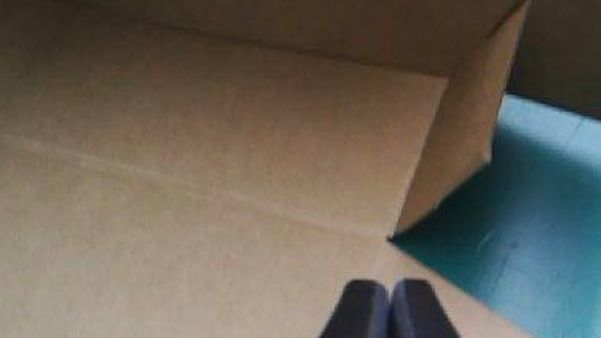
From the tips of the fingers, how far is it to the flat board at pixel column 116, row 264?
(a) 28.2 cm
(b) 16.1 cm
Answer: a
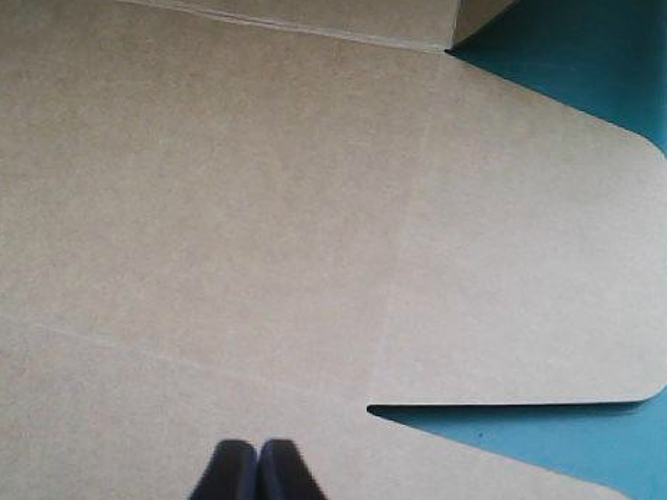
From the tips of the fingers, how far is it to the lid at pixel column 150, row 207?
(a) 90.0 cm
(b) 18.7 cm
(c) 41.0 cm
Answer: b
